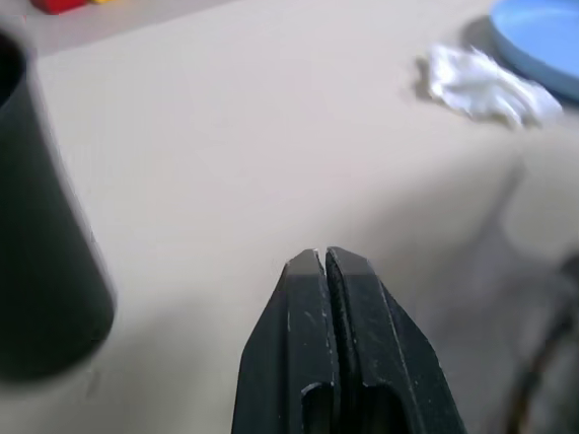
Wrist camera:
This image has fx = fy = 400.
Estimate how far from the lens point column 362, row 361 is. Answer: ~6.0 centimetres.
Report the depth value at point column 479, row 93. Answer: ~29.4 centimetres.
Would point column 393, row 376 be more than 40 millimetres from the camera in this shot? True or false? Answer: True.
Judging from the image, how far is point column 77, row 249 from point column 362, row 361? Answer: ~12.5 centimetres.
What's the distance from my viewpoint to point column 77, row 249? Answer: ~14.7 centimetres.
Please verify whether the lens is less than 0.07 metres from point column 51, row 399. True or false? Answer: False.
